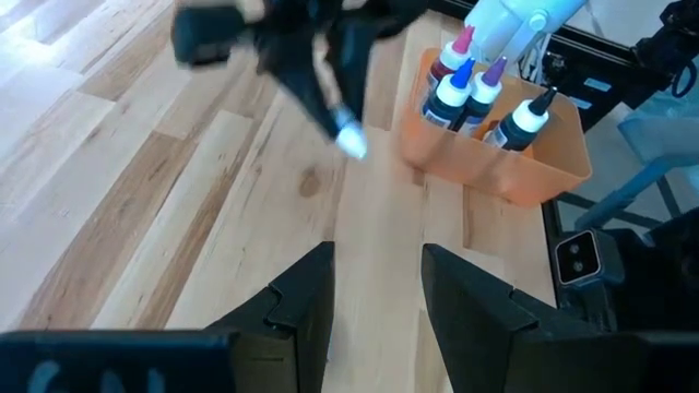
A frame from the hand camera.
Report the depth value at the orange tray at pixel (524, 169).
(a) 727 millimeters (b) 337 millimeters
(b) 337 millimeters
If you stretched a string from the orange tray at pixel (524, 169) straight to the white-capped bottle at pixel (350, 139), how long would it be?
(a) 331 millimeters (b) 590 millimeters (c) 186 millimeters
(c) 186 millimeters
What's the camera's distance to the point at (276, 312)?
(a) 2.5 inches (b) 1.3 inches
(a) 2.5 inches
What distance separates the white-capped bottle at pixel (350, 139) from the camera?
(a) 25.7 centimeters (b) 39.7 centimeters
(a) 25.7 centimeters
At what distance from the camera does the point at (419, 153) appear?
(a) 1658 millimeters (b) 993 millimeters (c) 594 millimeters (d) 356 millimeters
(d) 356 millimeters
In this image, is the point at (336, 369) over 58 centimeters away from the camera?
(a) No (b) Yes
(a) No
